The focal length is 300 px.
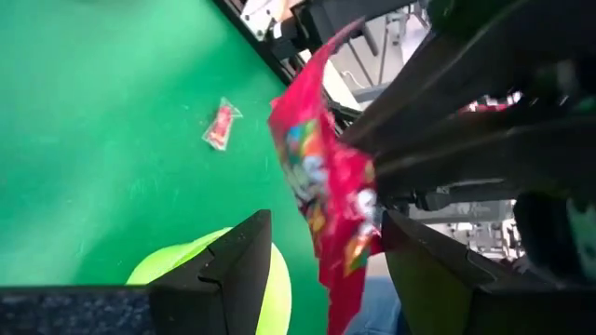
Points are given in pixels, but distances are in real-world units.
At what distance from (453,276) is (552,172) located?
48 mm

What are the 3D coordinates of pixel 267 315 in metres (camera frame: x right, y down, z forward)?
(-0.037, 0.162, 0.333)

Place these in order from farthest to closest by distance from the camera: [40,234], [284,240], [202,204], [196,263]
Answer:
1. [284,240]
2. [202,204]
3. [40,234]
4. [196,263]

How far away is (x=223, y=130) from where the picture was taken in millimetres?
426

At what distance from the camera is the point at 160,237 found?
34.0cm

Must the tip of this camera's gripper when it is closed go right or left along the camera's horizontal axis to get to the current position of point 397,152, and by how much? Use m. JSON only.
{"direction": "right", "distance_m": 0.019}

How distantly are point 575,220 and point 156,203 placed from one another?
1.152ft

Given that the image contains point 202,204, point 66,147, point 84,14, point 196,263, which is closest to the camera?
point 196,263

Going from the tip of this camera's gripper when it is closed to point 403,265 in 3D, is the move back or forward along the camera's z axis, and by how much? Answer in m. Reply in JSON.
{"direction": "back", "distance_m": 0.022}

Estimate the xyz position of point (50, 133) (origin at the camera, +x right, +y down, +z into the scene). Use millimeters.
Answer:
(-224, -33, 267)

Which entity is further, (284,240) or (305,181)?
(284,240)

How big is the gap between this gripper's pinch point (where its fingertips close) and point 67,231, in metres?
0.275

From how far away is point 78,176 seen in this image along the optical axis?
11.07 inches

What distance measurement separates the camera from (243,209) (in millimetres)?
448

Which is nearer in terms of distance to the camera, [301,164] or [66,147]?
[301,164]

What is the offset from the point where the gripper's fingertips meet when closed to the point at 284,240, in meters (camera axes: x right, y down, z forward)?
(-0.038, 0.101, 0.408)

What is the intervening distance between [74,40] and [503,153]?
0.367 metres

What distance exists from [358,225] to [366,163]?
2.0 centimetres

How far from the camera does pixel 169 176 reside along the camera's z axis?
357mm

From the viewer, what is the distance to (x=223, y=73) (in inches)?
17.49

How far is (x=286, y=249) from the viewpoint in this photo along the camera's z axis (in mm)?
517

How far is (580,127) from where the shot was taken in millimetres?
77

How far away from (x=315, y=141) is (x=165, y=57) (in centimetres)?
36.6

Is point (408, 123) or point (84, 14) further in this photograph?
point (84, 14)

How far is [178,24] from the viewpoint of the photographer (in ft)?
1.277

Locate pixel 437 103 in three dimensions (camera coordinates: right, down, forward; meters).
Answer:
(0.038, -0.019, 0.084)

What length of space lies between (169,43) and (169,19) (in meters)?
0.034
